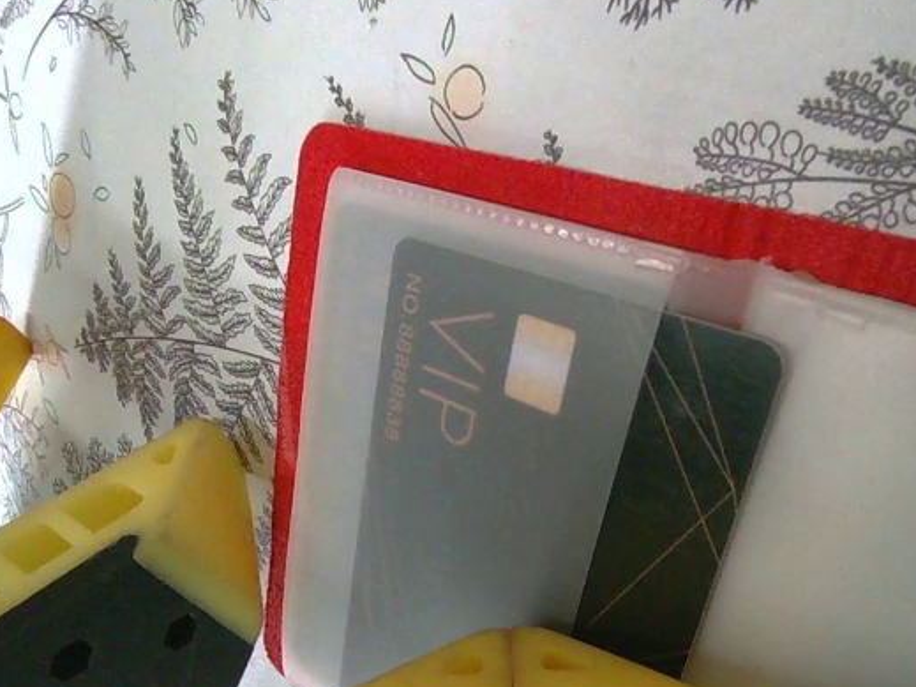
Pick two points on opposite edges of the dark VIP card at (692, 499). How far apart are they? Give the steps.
Real size ≈ 1.5 cm
Edge pixels: (616, 476), (734, 513)
Size in the image = √((734 - 616)² + (513 - 476)²) = 124 px
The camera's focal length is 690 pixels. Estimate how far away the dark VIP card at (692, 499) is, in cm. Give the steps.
Distance from the camera = focal length × real size / size in the image = 690 × 1.5 / 124 = 8.3 cm
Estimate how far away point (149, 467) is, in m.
0.122
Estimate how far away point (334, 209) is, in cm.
10.8
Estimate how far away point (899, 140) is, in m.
0.069
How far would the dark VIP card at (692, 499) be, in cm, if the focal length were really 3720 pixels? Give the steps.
Distance from the camera = focal length × real size / size in the image = 3720 × 1.5 / 124 = 45.0 cm
